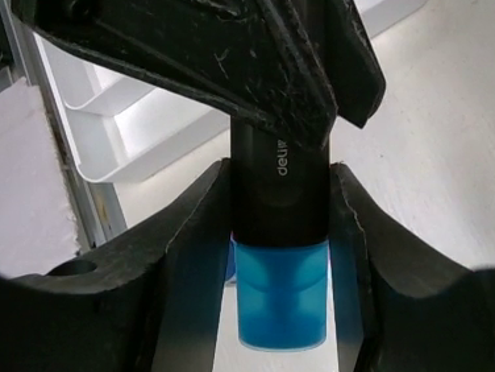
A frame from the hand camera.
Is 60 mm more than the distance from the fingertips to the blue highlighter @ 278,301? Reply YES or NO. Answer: YES
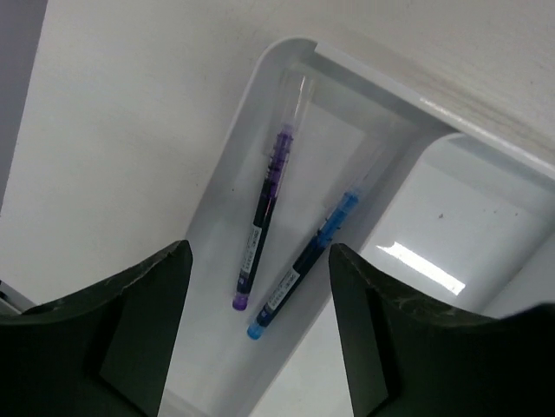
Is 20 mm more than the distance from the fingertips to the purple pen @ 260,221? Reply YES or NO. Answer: NO
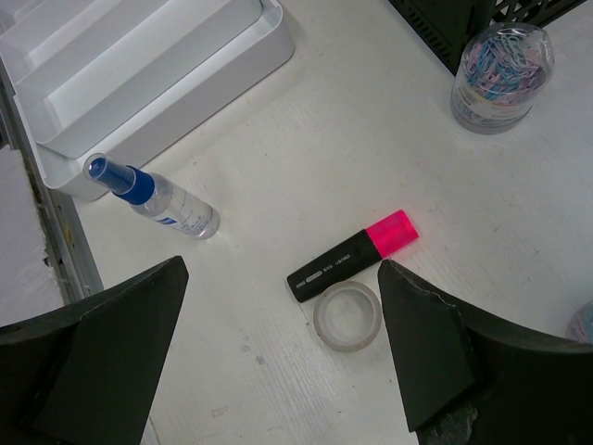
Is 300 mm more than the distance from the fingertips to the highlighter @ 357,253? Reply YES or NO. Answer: YES
